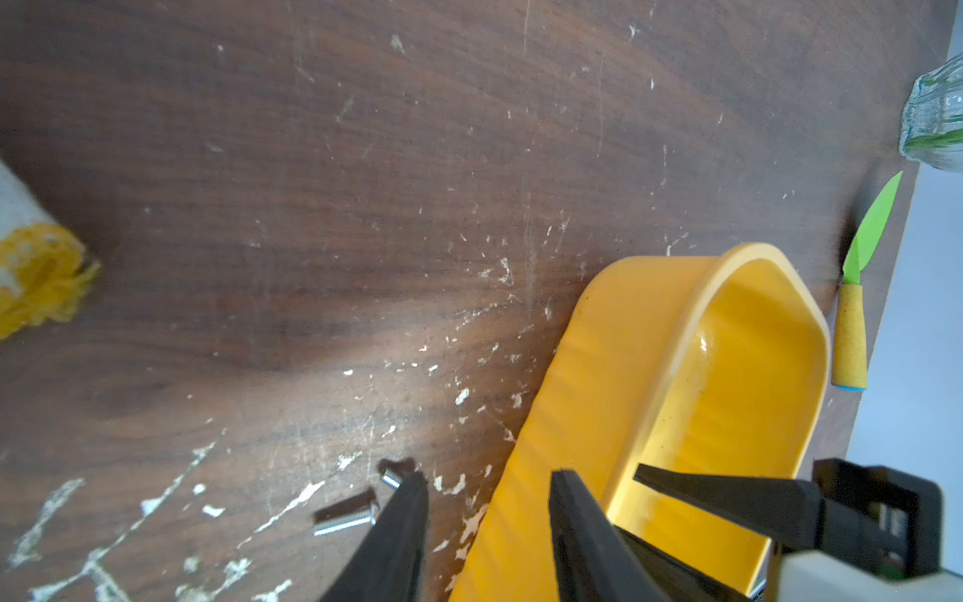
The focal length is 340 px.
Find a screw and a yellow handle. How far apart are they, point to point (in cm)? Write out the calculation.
Screw: pixel (322, 530), depth ≈ 13.0 cm
Yellow handle: pixel (850, 322), depth ≈ 34.7 cm
Offset in the image plane ≈ 44.4 cm
Depth offset = 34.7 − 13.0 = 21.7 cm
Straight-line distance = √(offset in the image plane² + depth offset²) = √(44.4² + 21.7²) = 49.4 cm
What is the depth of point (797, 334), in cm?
18.3
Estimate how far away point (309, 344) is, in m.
0.12
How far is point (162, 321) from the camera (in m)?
0.10
